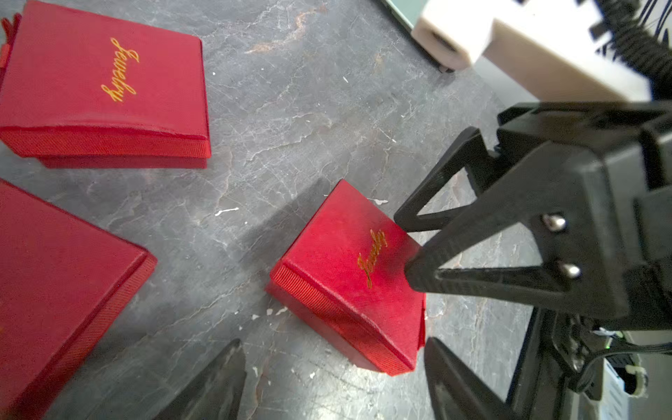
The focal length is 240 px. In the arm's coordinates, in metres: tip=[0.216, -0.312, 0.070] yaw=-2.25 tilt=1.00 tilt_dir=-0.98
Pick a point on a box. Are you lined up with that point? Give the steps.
Box: at (346, 276)
Where the gripper would land if it went straight down: (289, 343)
Gap right in the picture ~ 0.015 m
Gap up in the picture ~ 0.030 m
Picture right, in the arm's axes = (cos(yaw), sin(yaw)) = (cos(-2.25), sin(-2.25)) = (-0.628, -0.778)
Picture up, in the arm's axes = (-sin(yaw), cos(yaw)) = (0.778, -0.628)
Move = gap right * picture right + gap up * picture up = 0.015 * (-0.628, -0.778) + 0.030 * (0.778, -0.628) = (0.014, -0.031) m
Target = tip + move = (0.216, -0.312) + (0.014, -0.031) = (0.230, -0.343) m
Length of the move = sqrt(0.014**2 + (-0.031)**2) = 0.034 m
Lined up (within 0.02 m)? 0.034 >= 0.02, so no
